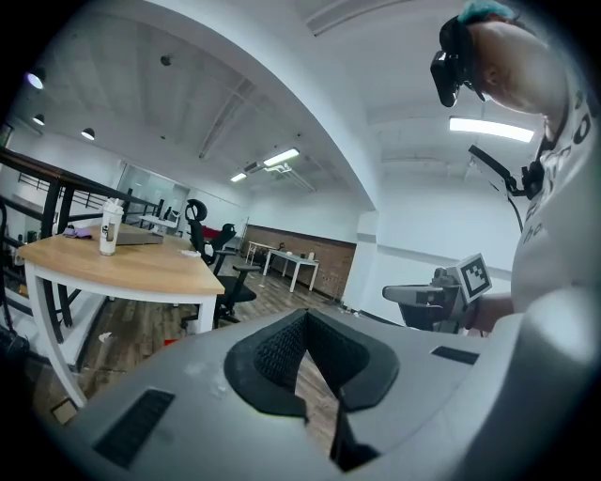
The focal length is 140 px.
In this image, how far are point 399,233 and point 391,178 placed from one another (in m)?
1.280

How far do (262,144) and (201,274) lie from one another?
401.2 centimetres

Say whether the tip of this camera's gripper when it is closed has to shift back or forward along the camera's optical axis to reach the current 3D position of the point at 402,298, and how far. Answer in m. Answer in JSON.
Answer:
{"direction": "forward", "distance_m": 0.100}

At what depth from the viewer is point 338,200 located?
140.59 inches

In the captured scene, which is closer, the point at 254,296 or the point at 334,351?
the point at 334,351

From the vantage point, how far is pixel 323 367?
78 mm

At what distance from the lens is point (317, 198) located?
4.004 metres

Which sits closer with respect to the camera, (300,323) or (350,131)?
(300,323)

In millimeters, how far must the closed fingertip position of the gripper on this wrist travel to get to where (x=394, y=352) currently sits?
71

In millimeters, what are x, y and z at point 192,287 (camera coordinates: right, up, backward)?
(-405, -179, -426)

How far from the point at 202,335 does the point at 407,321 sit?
33.0cm

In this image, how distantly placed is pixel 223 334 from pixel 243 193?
7229 millimetres

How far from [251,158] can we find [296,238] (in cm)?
308.4

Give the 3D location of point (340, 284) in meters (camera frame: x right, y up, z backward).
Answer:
(0.848, -1.059, -3.114)

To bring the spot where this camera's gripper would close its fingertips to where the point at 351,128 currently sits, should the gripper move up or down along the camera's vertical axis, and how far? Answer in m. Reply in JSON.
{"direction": "up", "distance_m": 1.536}

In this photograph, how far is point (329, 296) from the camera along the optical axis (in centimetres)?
319.6

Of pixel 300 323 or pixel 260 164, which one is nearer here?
pixel 300 323

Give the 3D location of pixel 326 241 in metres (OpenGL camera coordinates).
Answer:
(0.585, -0.099, -3.580)

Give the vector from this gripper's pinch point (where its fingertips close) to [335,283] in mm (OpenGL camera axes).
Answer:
(748, -1005, -3084)

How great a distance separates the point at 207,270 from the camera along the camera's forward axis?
2.124 feet

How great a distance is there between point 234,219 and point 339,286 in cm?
550.4

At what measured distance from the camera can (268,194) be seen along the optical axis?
5.586 m

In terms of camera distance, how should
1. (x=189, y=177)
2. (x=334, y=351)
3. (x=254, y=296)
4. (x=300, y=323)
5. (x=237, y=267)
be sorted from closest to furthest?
(x=334, y=351) < (x=300, y=323) < (x=237, y=267) < (x=254, y=296) < (x=189, y=177)

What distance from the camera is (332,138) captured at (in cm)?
129.6

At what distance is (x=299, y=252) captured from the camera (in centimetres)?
405.7

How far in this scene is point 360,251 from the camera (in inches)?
111.98

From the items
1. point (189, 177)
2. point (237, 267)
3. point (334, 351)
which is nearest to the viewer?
point (334, 351)
